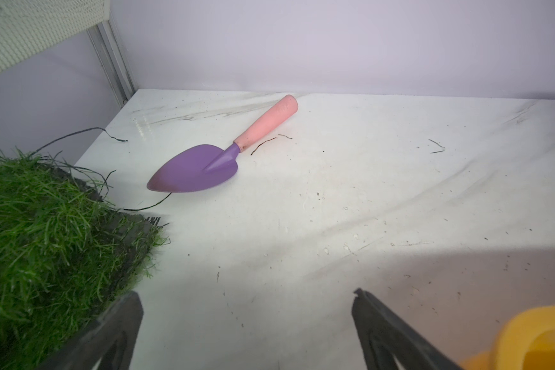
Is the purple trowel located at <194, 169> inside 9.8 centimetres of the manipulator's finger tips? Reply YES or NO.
NO.
